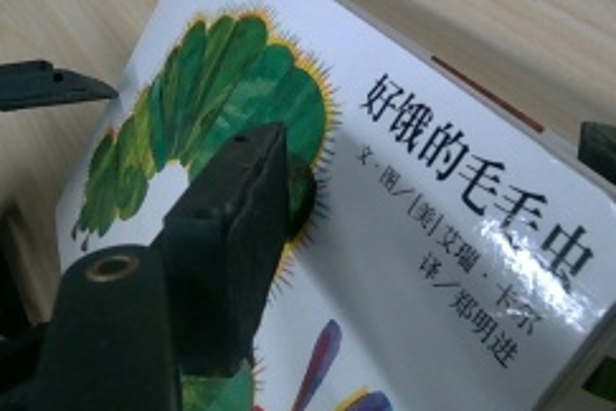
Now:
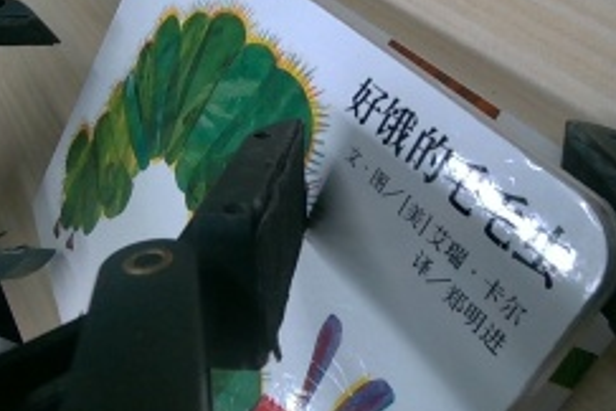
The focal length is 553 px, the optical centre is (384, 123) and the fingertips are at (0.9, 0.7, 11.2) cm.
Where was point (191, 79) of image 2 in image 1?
[212, 82]
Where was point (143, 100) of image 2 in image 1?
[166, 103]
